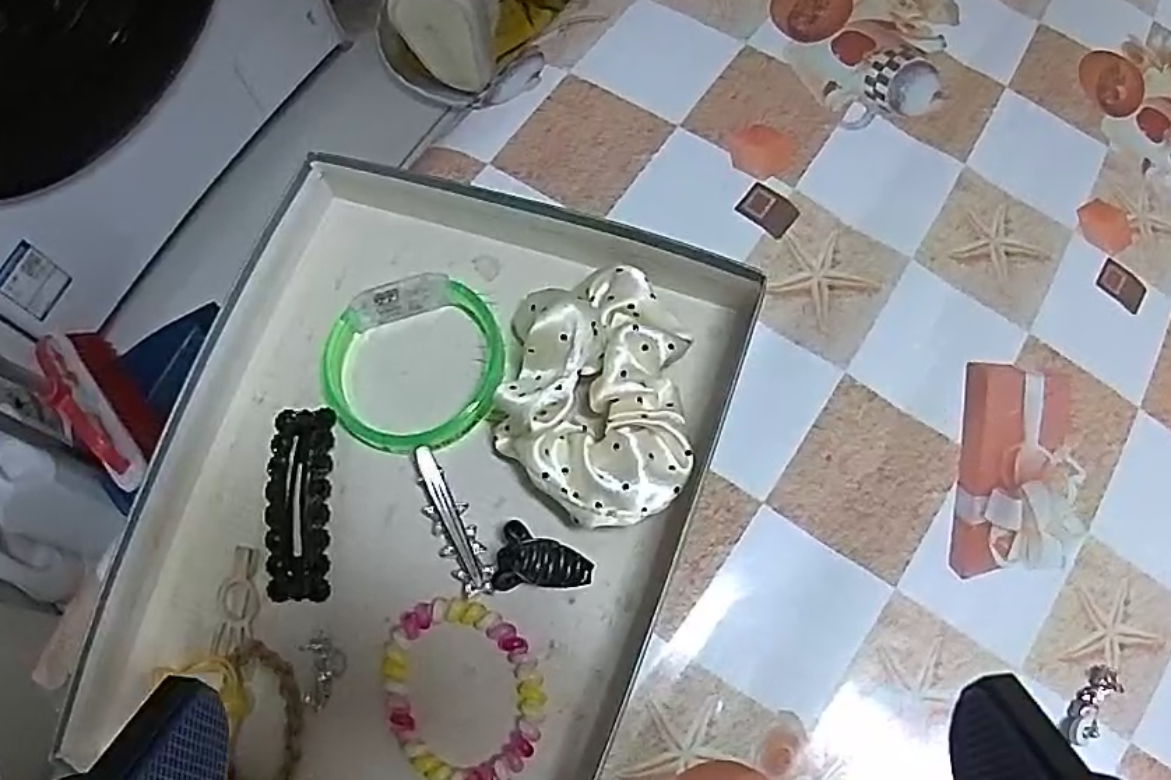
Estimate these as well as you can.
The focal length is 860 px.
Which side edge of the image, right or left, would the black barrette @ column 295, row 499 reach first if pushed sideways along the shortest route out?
left

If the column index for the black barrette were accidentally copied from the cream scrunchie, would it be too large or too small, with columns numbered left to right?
too large

